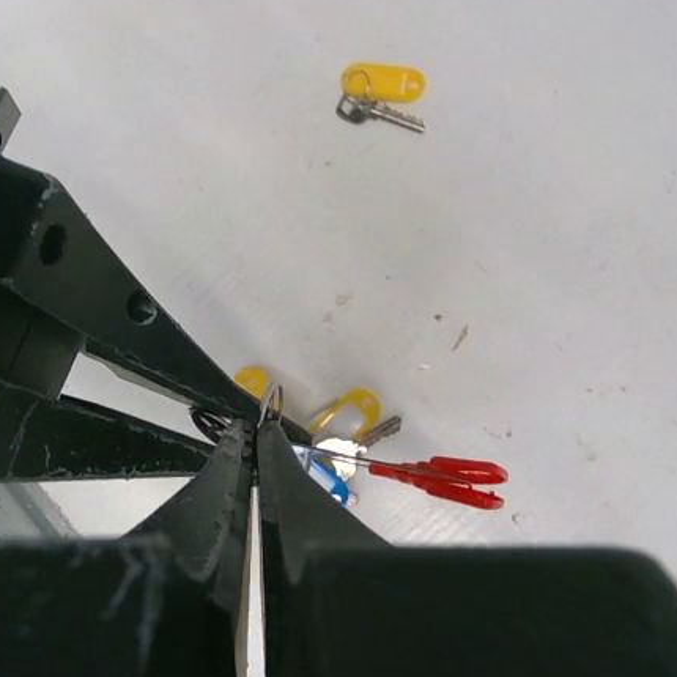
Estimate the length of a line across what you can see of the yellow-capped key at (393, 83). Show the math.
Actual size ≈ 4.9 cm
Opposite edges: (342, 79), (425, 86)
Size in pixels = √((425 − 342)² + (86 − 79)²) = 83 px
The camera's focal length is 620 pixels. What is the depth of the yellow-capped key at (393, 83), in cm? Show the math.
Depth = focal length × actual size / size in pixels = 620 × 4.9 / 83 = 36.6 cm
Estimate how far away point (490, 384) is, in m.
0.328
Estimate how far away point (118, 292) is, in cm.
13.4
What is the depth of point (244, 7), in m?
0.381
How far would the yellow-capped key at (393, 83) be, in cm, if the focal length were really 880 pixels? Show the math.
Depth = focal length × actual size / size in pixels = 880 × 4.9 / 83 = 52.0 cm
